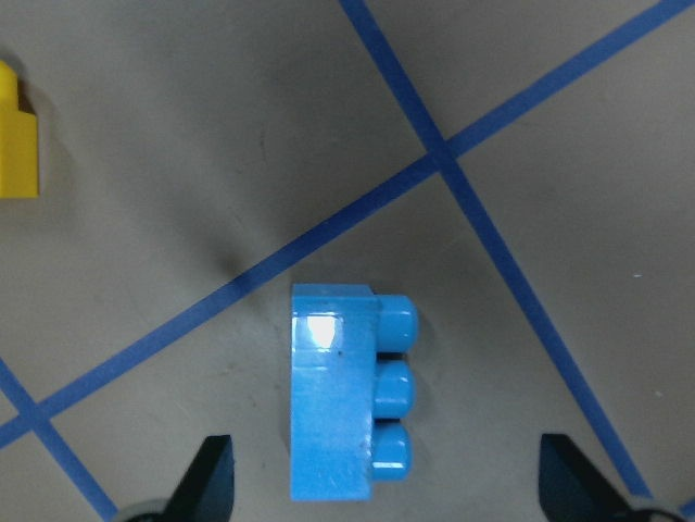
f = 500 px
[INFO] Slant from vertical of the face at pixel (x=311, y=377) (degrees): 87
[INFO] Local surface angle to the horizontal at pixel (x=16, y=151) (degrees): 89
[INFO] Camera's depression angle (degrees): 81
